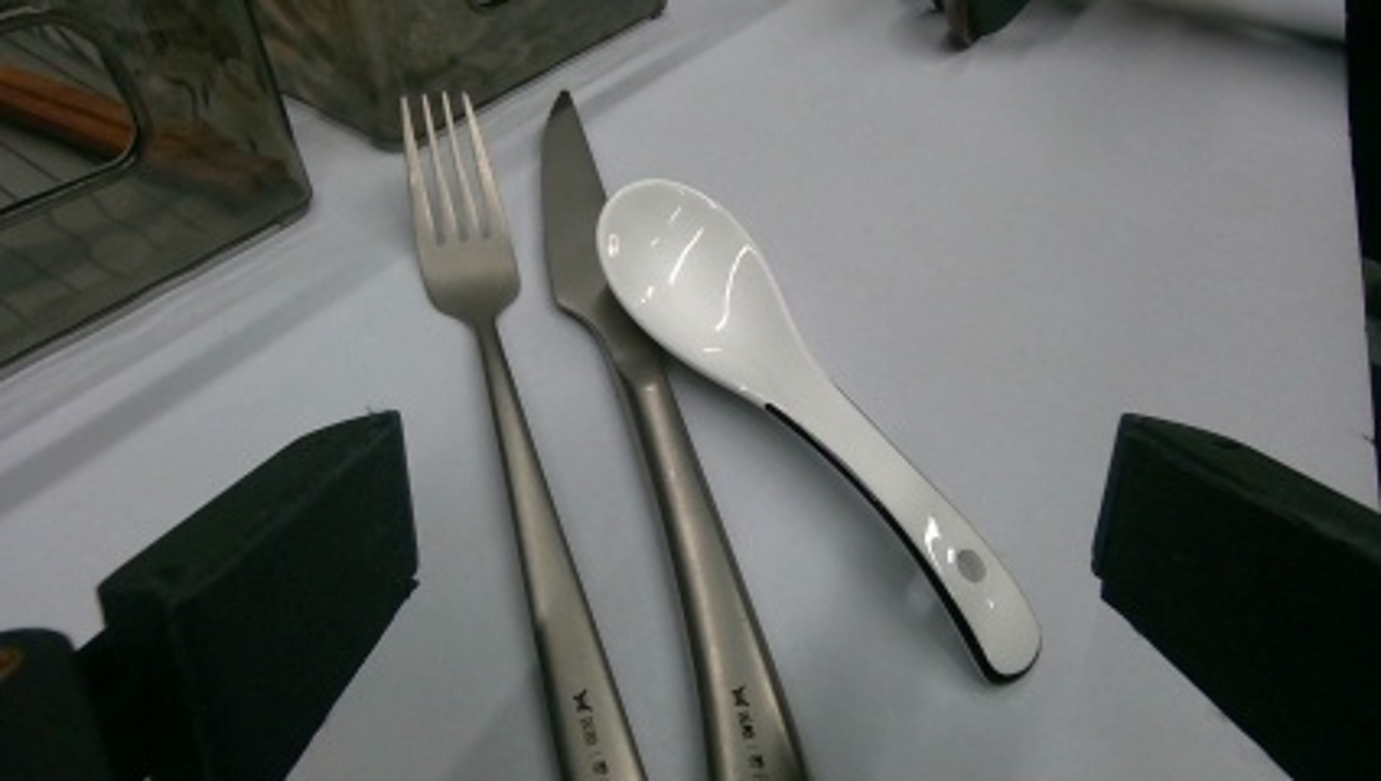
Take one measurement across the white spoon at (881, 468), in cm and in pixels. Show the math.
Real span ≈ 13.2 cm
Opposite edges: (613, 196), (1038, 628)
Span in the image = sqrt((1038 - 613)^2 + (628 - 196)^2) = 606 px
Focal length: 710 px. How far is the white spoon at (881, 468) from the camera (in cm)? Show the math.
Depth = focal length * real span / span in the image = 710 * 13.2 / 606 = 15.5 cm
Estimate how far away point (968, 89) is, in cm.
28.5
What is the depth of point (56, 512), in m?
0.132
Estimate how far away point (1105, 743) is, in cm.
12.7
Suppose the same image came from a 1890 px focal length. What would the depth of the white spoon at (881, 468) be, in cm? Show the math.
Depth = focal length * real span / span in the image = 1890 * 13.2 / 606 = 41.2 cm
